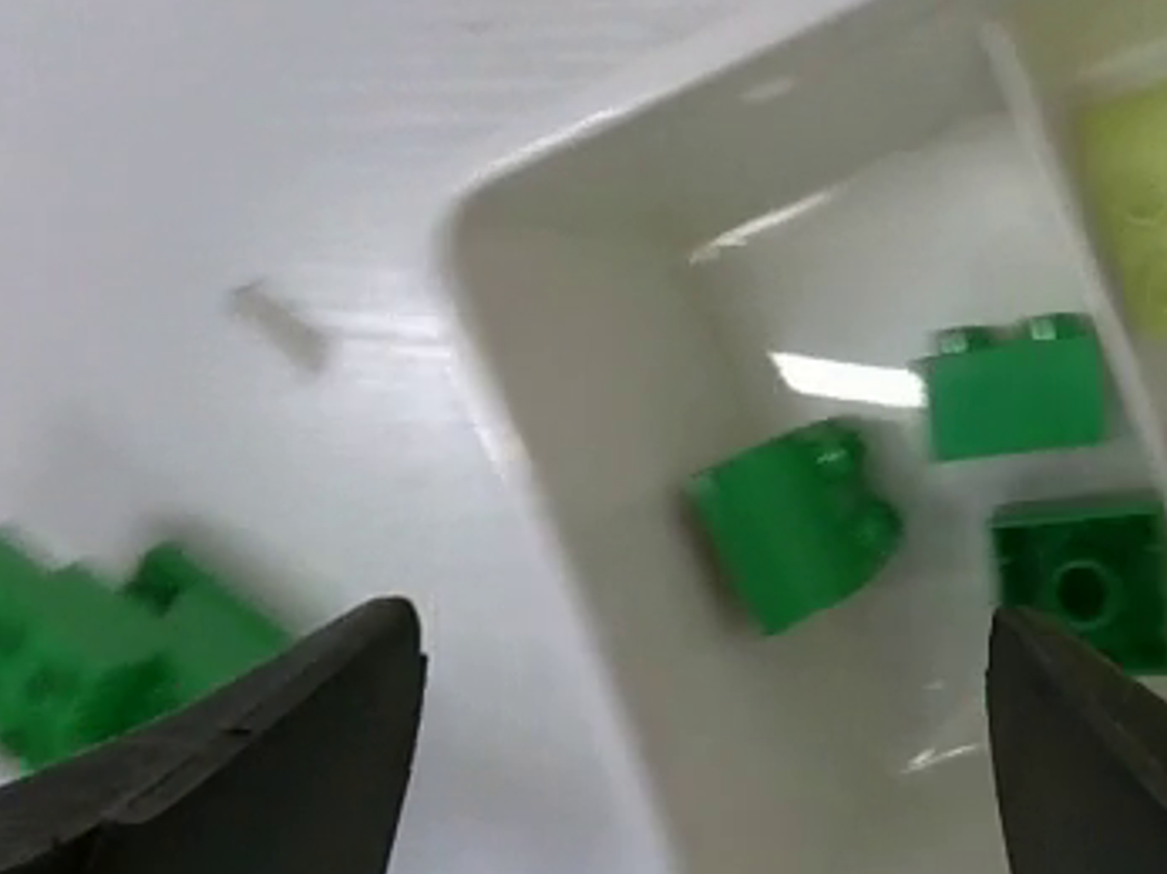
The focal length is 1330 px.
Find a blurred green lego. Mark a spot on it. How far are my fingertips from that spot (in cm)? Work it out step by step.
Where the fingertips would meet: pixel (697, 634), depth ~ 14.9 cm
Blurred green lego: pixel (82, 643), depth ~ 26.5 cm
Ahead = object depth - fingertip depth = 26.5 - 14.9 = 11.6 cm
Right of the fingertips ~ -12.9 cm
Down from the fingertips ~ 1.7 cm
Total distance = sqrt(ahead**2 + right**2 + down**2) = sqrt(11.6**2 + (-12.9)**2 + 1.7**2) = 17.4 cm
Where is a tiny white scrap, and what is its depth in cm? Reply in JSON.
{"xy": [277, 324], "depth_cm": 30.7}
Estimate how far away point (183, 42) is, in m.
0.306
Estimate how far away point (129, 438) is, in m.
0.319
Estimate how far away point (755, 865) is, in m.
0.212
